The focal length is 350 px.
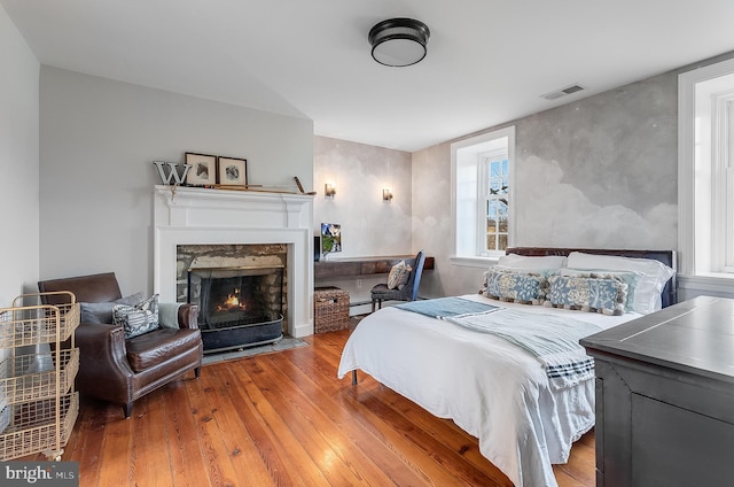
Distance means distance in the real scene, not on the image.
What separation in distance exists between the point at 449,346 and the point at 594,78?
272 centimetres

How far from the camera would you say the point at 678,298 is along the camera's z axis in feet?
9.40

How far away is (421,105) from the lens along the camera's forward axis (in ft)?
12.0

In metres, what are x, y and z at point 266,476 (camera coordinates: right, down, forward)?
(-0.49, 1.13, 1.71)

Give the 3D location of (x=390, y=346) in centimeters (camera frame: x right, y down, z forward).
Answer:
(16, 69, 235)

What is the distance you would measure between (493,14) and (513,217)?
8.15 feet

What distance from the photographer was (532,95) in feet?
11.2

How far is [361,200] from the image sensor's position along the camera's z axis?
5.14 m

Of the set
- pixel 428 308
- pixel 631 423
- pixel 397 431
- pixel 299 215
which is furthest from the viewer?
pixel 299 215

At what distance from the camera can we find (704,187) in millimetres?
2814

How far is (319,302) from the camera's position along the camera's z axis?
13.6ft

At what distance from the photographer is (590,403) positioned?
183 centimetres

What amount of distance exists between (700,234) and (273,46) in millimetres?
3622

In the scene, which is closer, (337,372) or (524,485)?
(524,485)

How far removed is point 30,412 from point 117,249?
1.37 metres

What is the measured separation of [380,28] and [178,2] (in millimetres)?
1207

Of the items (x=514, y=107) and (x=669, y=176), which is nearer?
(x=669, y=176)

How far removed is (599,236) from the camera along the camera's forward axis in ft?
11.0

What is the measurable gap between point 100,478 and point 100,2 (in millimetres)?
2601

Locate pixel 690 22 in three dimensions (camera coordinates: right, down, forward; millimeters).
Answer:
(2063, -1406, 2225)

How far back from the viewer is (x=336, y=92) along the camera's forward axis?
3336 mm

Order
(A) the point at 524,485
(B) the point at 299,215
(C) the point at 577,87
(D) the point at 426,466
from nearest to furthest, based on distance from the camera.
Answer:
(A) the point at 524,485
(D) the point at 426,466
(C) the point at 577,87
(B) the point at 299,215

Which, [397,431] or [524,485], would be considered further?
[397,431]
